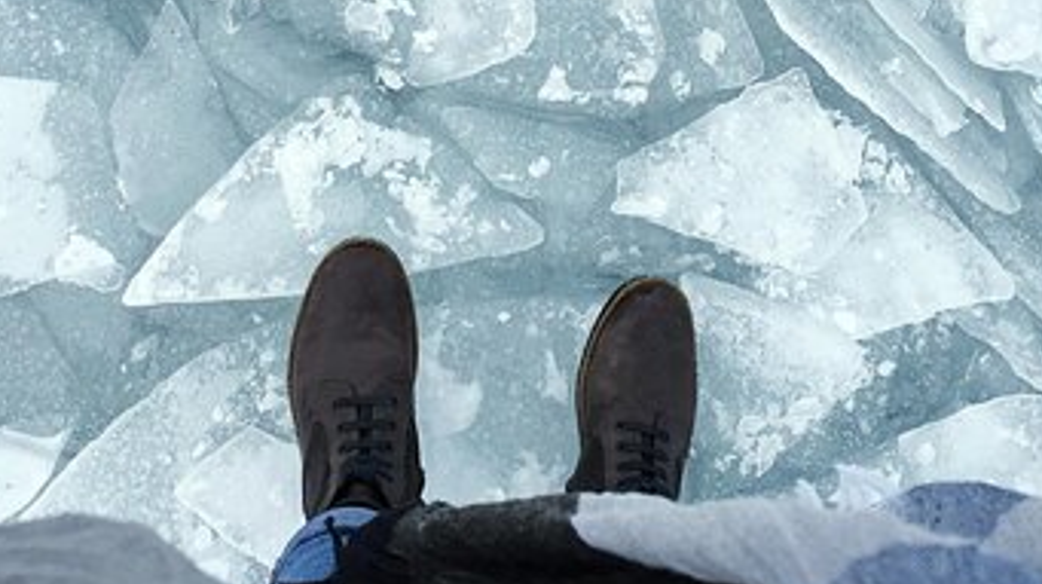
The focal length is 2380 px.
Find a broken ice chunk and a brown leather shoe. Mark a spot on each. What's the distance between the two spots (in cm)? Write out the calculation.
Broken ice chunk: at (328, 206), depth: about 198.0 cm
Brown leather shoe: at (355, 383), depth: about 196.5 cm
Offset in the image plane: about 14.7 cm
Depth offset = 198.0 - 196.5 = 1.5 cm
Total distance = sqrt(offset in the image plane^2 + depth offset^2) = sqrt(14.7^2 + 1.5^2) = 14.8 cm
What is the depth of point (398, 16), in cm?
195.3
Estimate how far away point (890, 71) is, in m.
2.01
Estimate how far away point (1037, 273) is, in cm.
203.7
